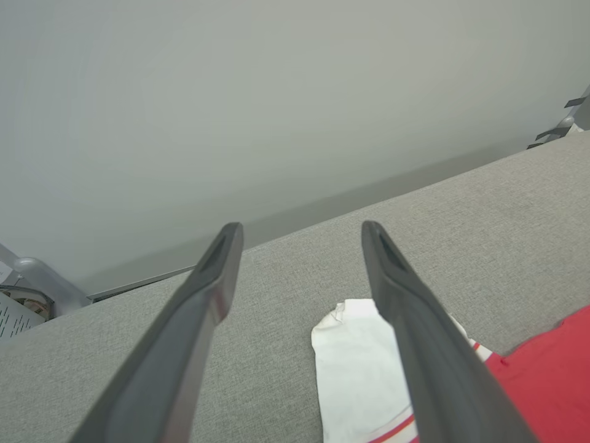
Please tell me whether the point at 177,125 or the point at 248,27 is farther from the camera.

point at 177,125

Say which is more distant from the camera: the point at 307,203 or the point at 61,223.

point at 307,203

Depth to the point at 76,107, please. In mm, please. No need to be exact. Digits only.

340

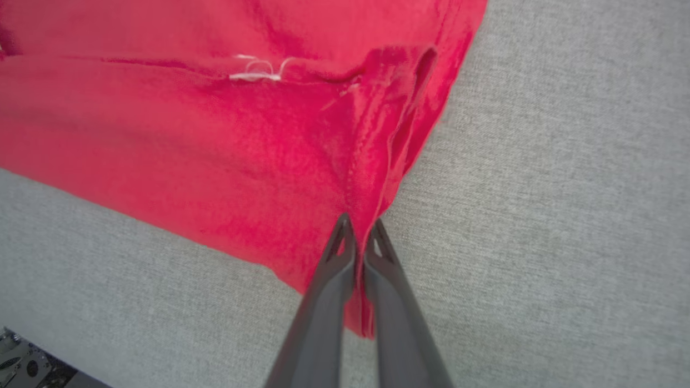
Please tell me whether the point at 463,126 or the point at 69,235 is farther from the camera.

point at 69,235

Depth to the point at 479,56, please. In mm, please. No need to be exact. Digits only.

133

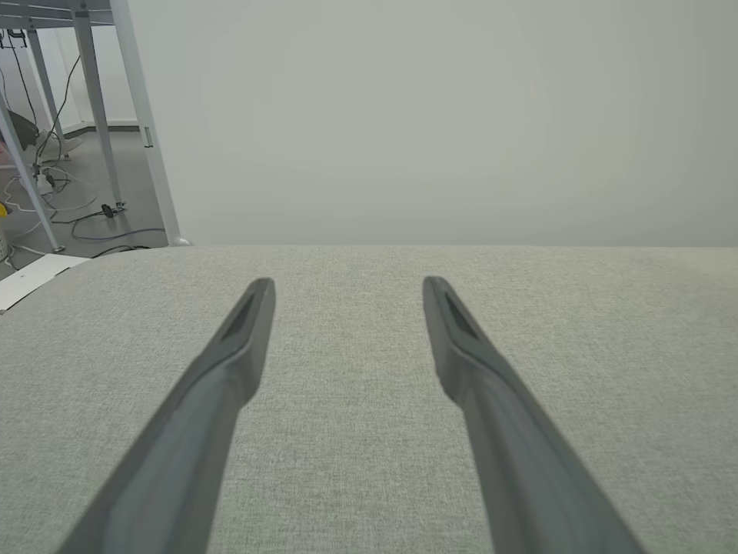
Please tell me whether the point at 138,202 or the point at 161,335 is farther from the camera.

point at 138,202

Depth to the point at 350,103, please. In mm, please. No need to be exact. Digits only.

585

